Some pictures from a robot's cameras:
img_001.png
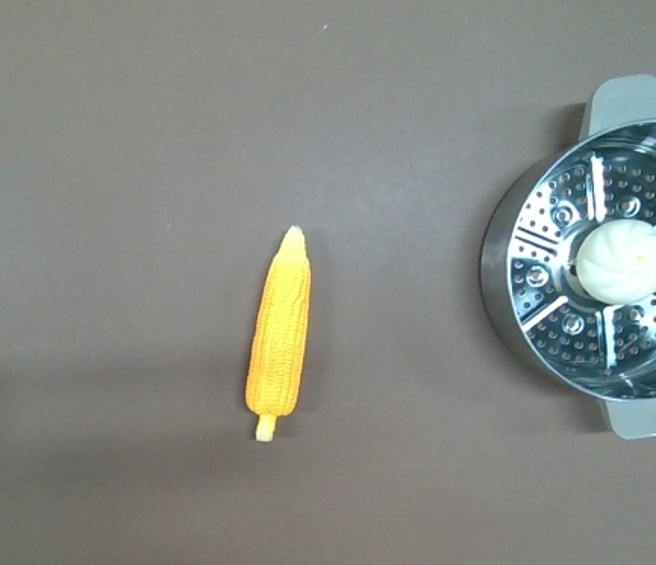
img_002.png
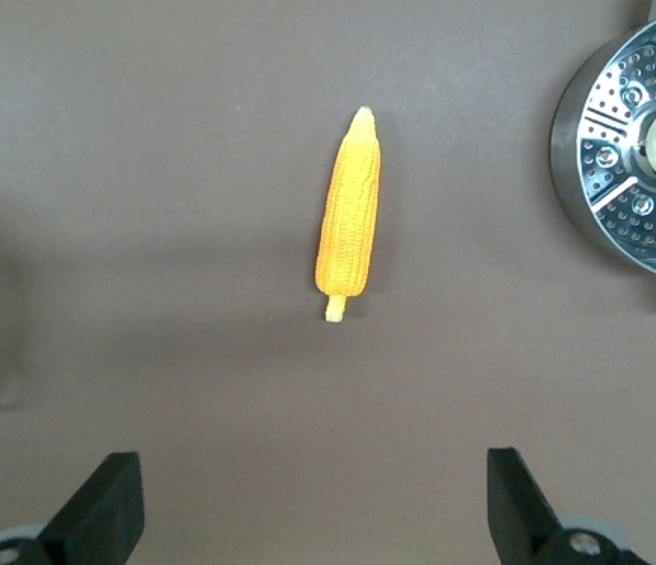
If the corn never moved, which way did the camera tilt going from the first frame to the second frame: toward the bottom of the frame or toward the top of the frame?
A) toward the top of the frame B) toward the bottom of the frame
B) toward the bottom of the frame
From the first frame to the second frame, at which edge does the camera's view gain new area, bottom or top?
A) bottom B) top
A) bottom
